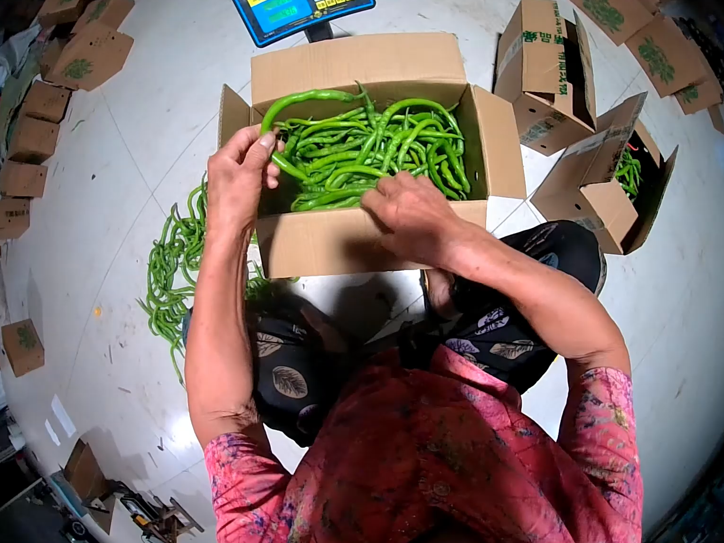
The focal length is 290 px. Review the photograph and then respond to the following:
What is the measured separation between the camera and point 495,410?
0.303 m

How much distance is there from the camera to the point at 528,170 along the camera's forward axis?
0.677 meters

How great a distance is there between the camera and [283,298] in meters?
0.719

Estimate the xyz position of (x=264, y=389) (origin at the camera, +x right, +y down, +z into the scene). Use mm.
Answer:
(-134, 162, 364)

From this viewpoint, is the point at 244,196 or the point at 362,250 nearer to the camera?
the point at 244,196

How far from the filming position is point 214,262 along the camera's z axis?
10.33 inches

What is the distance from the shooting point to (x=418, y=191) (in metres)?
0.306

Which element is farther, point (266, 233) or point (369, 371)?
point (369, 371)

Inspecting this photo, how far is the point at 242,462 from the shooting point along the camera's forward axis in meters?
0.232

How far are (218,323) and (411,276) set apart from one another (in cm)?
53.3

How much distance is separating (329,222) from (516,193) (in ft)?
0.955

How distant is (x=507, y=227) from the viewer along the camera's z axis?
0.693 meters

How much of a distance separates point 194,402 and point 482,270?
1.122ft

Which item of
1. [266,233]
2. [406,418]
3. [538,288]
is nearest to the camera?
[538,288]

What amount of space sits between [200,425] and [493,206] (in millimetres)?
801

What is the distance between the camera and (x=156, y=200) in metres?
0.756

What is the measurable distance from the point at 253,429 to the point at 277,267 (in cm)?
24.2

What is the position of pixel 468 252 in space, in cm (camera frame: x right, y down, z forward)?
(10.1, -1.8, 26.6)

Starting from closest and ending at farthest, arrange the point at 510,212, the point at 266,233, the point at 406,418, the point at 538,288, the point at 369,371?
1. the point at 538,288
2. the point at 406,418
3. the point at 266,233
4. the point at 369,371
5. the point at 510,212

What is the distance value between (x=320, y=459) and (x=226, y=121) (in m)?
0.463

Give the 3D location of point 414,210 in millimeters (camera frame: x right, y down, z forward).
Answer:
(53, -61, 288)

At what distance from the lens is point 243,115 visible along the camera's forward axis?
369 millimetres

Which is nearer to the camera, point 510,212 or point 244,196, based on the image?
point 244,196
